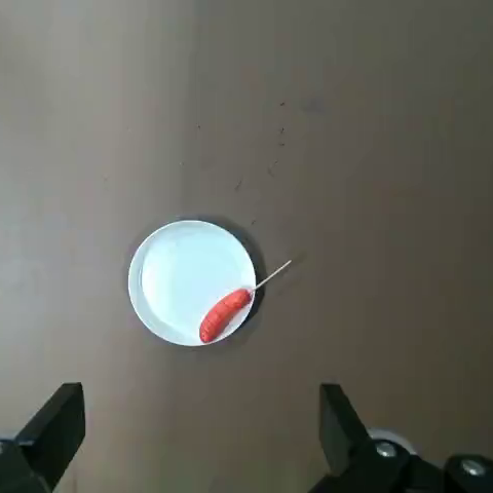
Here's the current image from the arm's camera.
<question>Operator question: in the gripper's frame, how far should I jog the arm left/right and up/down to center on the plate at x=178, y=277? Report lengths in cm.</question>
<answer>The in-plane displacement from the gripper axis to the plate at x=178, y=277 amounts to 6.4 cm to the left and 3.9 cm down.</answer>
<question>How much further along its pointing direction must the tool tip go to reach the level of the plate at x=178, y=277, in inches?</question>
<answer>Projected onto the approach axis, the distance from the fingertips to the plate at x=178, y=277 comes to 16.9 in.</answer>
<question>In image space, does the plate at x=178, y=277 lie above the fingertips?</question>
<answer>Yes.</answer>
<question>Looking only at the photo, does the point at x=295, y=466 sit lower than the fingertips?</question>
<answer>Yes.</answer>
